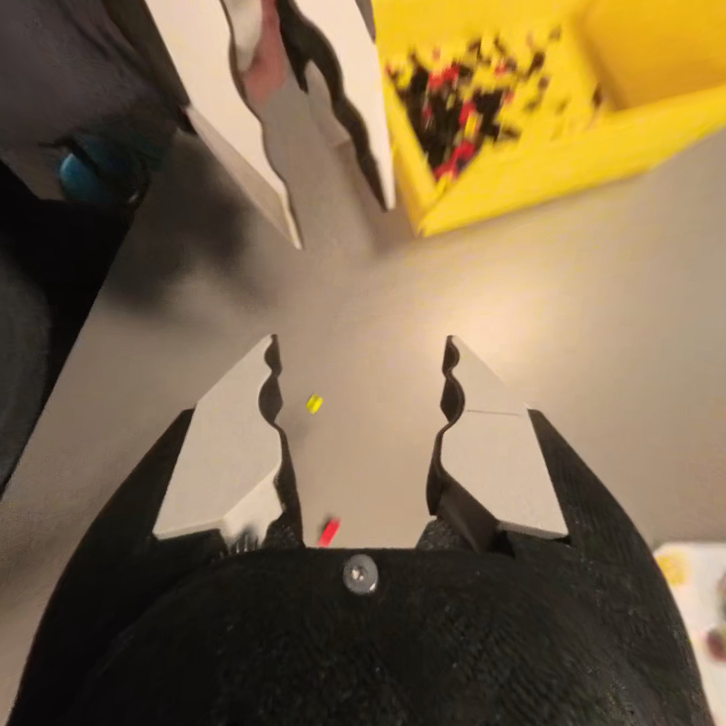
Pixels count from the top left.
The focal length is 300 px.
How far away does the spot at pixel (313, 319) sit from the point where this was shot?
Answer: 0.256m.
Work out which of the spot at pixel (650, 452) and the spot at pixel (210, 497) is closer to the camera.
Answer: The spot at pixel (210, 497).
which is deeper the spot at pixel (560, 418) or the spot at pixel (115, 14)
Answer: The spot at pixel (560, 418).
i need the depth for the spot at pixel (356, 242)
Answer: 0.270m.
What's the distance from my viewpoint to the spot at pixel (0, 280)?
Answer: 0.246m.
